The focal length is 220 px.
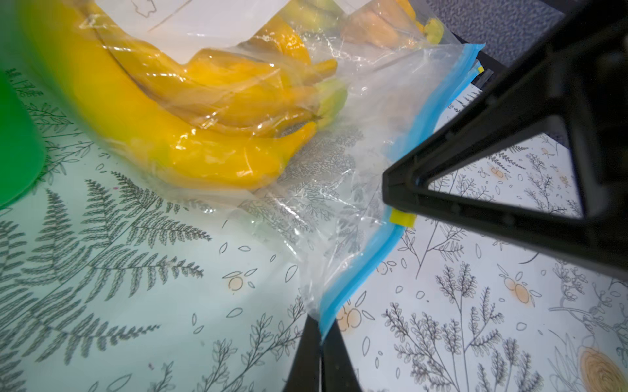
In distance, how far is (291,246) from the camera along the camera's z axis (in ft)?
0.471

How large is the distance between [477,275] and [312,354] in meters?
0.154

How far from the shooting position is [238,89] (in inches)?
4.77

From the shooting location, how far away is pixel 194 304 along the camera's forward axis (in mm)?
117

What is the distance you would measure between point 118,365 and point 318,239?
0.112 m

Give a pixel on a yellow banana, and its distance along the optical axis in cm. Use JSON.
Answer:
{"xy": [217, 160], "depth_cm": 11.5}

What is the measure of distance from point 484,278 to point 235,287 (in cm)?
17.6

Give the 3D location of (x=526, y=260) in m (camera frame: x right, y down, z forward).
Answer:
(0.172, 0.051, 0.182)

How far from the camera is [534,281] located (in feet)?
0.570

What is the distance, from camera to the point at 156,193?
141 millimetres

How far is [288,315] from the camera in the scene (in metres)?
0.124

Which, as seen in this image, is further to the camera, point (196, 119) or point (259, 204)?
point (259, 204)

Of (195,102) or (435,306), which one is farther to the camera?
(435,306)

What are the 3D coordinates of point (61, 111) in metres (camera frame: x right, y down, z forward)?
(-0.176, -0.053, 0.152)

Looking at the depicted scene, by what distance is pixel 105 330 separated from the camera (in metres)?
0.104

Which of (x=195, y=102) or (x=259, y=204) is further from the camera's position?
(x=259, y=204)

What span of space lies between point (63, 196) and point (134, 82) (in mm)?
80

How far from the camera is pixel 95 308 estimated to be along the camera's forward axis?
0.352 feet
